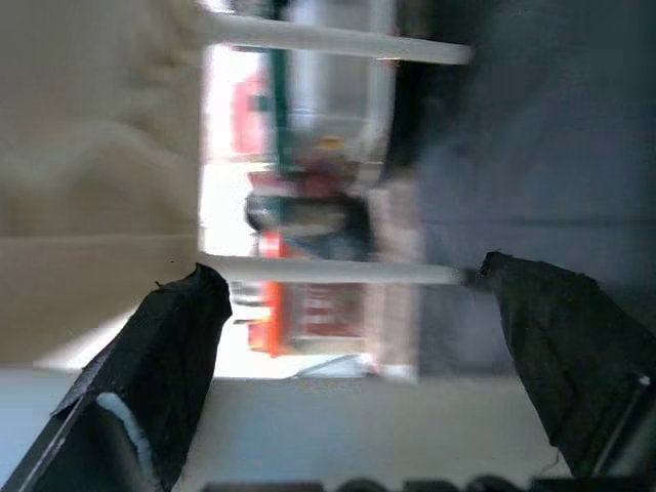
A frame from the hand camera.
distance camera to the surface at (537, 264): 77 mm
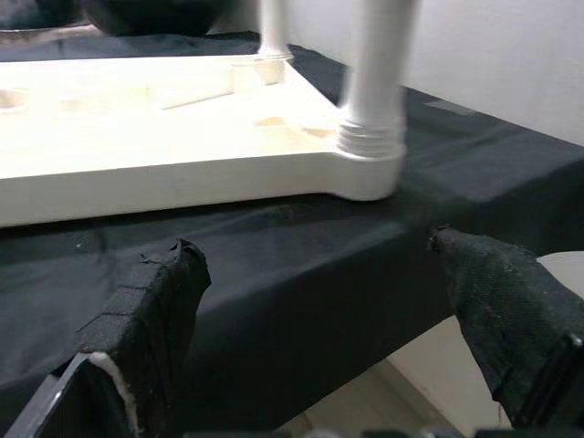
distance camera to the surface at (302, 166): 266 mm
